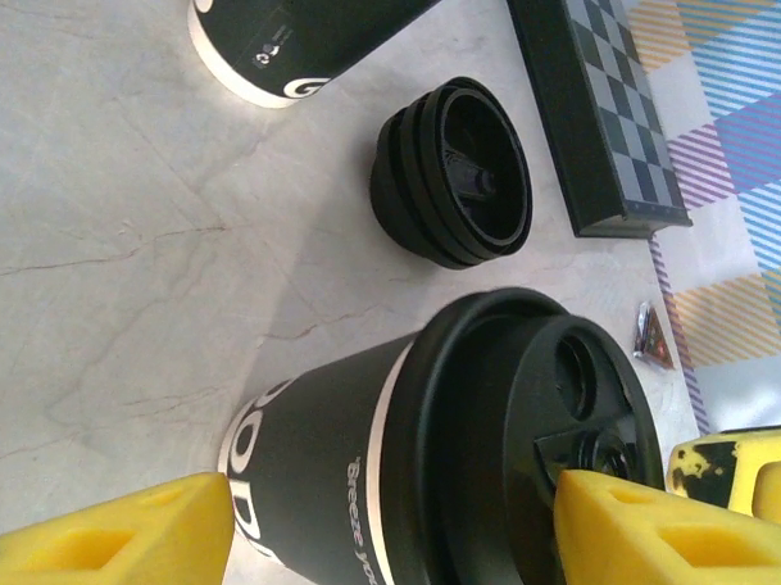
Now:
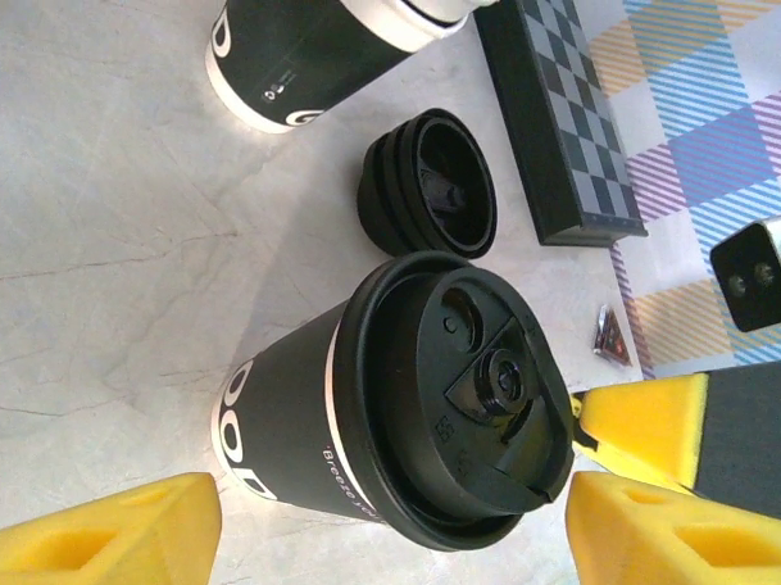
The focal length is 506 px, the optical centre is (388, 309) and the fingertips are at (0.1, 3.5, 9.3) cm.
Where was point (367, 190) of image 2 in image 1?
[382, 175]
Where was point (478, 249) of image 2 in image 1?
[512, 243]
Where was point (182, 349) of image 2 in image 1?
[153, 370]
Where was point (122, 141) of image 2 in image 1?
[79, 115]
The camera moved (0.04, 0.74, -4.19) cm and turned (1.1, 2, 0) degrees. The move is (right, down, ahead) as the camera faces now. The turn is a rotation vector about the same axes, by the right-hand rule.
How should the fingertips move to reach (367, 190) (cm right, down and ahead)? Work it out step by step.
In image 1: (382, 175)
Lens distortion: small
With the camera's turn undone = (382, 175) rotated by (-1.1, -2, 0) degrees = (364, 185)
Disparity in y = 185 - 190 = -5 px, too small to triangulate
Depth ≈ 28.4 cm
Right of the camera = (x - centre x) × depth / focal length = (367 - 388) × 28.4 / 506 = -1.2 cm
Down from the camera = (y - centre y) × depth / focal length = (190 - 309) × 28.4 / 506 = -6.7 cm
From the fingertips = (right, down, depth) - fingertips = (-1.2, -6.7, 28.4) - (0.1, 3.5, 9.3) = (-1.3, -10.2, 19.1) cm
Is that point where the fingertips would close? no
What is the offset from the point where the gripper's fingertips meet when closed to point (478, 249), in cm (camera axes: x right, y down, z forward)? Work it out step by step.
In image 1: (512, 243)
Lens distortion: small
With the camera's turn undone = (512, 243) rotated by (-1.1, -2, 0) degrees = (493, 253)
Disparity in x = 493 - 478 = 15 px
Pixels from centre = 493 - 388 = 105 px
Depth = (focal length × move right - pixels from centre × move ahead) / disparity = (506 × 0.04 - 105 × (-4.19)) / 15 = (20.24 - (-439.95)) / 15 = 460.19 / 15 = 30.7 cm
Right of the camera = (x - centre x) × depth / focal length = (478 - 388) × 30.7 / 506 = 5.5 cm
Down from the camera = (y - centre y) × depth / focal length = (249 - 309) × 30.7 / 506 = -3.6 cm
From the fingertips = (right, down, depth) - fingertips = (5.5, -3.6, 30.7) - (0.1, 3.5, 9.3) = (5.4, -7.1, 21.4) cm
Is that point where the fingertips would close? no
